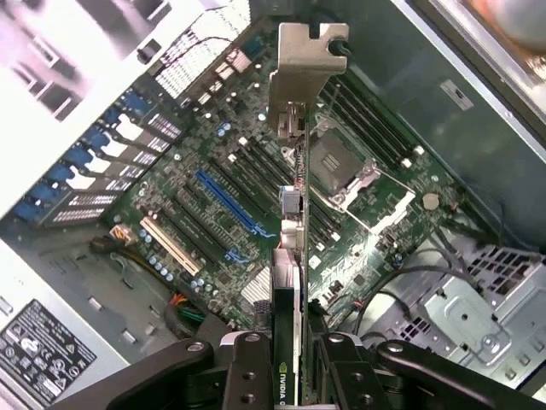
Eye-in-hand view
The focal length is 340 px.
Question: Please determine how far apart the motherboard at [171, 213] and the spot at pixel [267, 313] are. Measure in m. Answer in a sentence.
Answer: The vector from the motherboard at [171, 213] to the spot at pixel [267, 313] has a length of 0.28 m.

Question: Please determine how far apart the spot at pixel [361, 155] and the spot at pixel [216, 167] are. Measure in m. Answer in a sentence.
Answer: The vector from the spot at pixel [361, 155] to the spot at pixel [216, 167] has a length of 0.17 m.

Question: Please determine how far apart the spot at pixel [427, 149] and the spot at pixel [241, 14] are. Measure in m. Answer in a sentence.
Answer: The vector from the spot at pixel [427, 149] to the spot at pixel [241, 14] has a length of 0.25 m.

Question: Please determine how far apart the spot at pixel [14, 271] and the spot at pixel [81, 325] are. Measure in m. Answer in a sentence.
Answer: The vector from the spot at pixel [14, 271] to the spot at pixel [81, 325] has a length of 0.06 m.

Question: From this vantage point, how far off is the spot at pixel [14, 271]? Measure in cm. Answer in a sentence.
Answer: The z-distance from the camera to the spot at pixel [14, 271] is 24 cm.

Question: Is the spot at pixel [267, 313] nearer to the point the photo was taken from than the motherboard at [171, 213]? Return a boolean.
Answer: true

